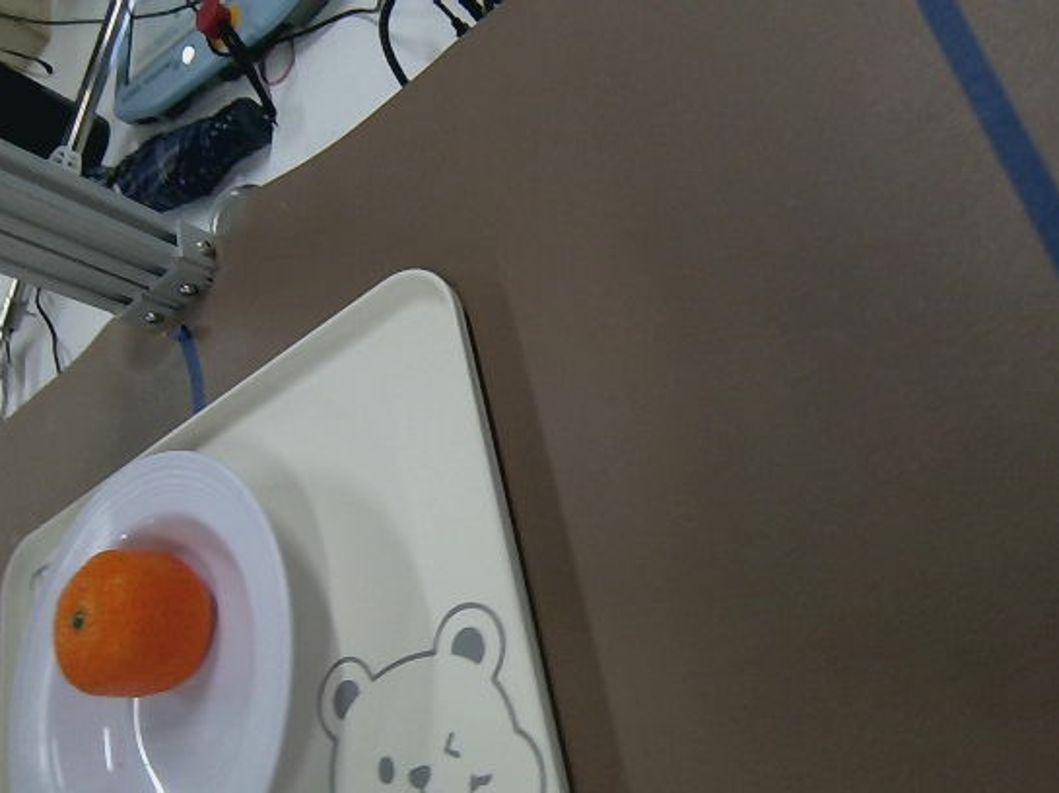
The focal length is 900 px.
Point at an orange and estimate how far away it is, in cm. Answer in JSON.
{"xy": [133, 626], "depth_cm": 41.0}
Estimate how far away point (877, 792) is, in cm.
26.0
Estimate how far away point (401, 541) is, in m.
0.390
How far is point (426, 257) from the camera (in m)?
0.418
